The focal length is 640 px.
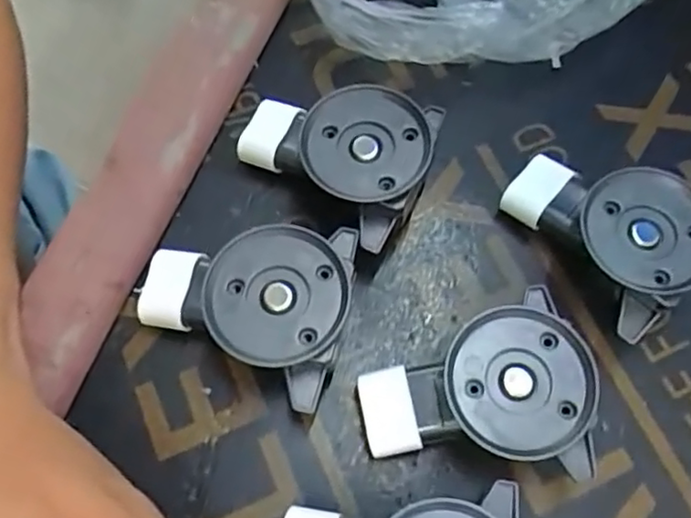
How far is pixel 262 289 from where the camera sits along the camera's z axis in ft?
0.629

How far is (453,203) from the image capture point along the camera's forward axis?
0.233 metres

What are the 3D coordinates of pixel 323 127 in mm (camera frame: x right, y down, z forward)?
(-7, -43, 211)

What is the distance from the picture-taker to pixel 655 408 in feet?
0.678

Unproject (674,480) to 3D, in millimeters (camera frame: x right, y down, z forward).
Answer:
(104, 70, 199)

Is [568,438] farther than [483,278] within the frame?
No

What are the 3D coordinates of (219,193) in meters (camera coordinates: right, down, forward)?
(-0.045, -0.023, 0.231)

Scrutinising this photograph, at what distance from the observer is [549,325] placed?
7.31 inches

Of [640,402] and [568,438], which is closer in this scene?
[568,438]

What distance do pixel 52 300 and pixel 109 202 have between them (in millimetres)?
39

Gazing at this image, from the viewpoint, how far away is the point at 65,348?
199 mm

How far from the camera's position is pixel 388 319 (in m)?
0.216

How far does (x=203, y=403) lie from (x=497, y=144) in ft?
0.467

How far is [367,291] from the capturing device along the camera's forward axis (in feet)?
0.723

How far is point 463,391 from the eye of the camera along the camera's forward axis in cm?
18.1

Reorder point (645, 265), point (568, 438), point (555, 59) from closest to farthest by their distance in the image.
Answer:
1. point (568, 438)
2. point (645, 265)
3. point (555, 59)

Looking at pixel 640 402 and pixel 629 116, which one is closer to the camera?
pixel 640 402

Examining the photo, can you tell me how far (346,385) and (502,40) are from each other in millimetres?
134

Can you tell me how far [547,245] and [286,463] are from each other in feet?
0.376

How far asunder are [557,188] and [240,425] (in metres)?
0.132

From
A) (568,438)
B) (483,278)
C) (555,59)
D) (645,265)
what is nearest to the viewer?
(568,438)

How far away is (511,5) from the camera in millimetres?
223

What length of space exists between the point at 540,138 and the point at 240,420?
151 mm
